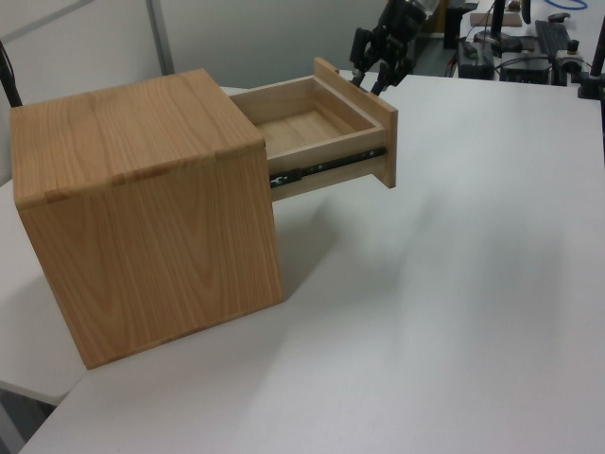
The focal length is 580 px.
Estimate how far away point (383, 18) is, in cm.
103.0
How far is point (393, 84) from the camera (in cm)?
108.9
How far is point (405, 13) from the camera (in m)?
1.010
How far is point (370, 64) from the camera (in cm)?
104.6
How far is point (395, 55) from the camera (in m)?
1.052
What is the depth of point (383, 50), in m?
1.038
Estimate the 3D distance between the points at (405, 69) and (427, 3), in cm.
12.6
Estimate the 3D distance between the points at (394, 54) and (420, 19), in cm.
7.3
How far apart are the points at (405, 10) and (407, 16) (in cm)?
1.1
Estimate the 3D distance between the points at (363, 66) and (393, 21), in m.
0.092
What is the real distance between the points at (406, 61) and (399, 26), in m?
0.087
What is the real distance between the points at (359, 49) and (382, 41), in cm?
4.7
